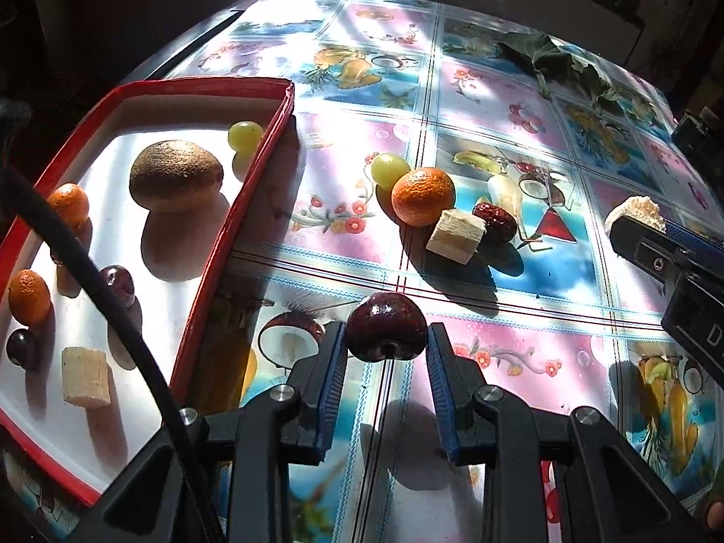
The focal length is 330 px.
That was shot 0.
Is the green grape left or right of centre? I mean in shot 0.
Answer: left
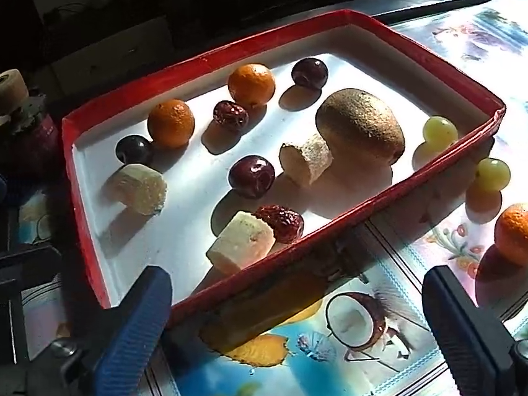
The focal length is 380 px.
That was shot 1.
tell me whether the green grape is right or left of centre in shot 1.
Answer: right
